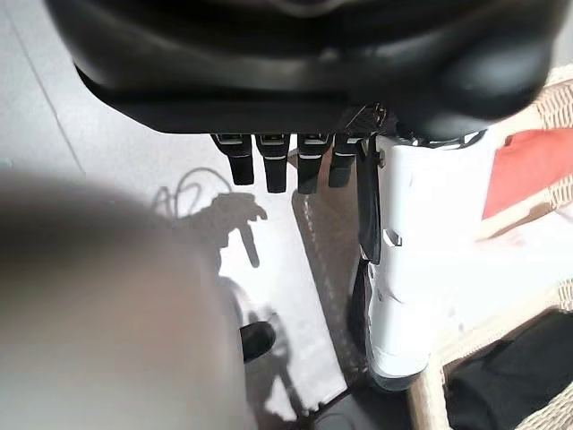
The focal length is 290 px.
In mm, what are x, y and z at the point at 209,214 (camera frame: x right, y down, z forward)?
(-166, 8, 563)

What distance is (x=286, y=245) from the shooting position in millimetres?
608

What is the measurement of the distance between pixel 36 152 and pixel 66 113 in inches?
3.31

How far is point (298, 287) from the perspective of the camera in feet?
2.029

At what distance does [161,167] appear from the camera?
0.539 metres

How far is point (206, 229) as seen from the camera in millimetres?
563

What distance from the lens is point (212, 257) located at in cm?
56.8

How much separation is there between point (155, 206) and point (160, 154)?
3.80 inches

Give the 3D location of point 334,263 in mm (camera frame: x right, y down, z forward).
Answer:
(86, 116, 633)

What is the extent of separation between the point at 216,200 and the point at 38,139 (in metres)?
0.310

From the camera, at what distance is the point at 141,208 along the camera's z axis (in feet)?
1.748

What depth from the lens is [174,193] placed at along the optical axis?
1.791ft

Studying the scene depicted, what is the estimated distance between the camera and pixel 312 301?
627 mm

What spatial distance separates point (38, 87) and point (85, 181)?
174 millimetres

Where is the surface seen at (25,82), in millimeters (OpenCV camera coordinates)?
(-455, -216, 487)

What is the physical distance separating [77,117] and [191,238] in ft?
0.937

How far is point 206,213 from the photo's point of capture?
562 mm

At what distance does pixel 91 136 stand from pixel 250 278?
0.386m
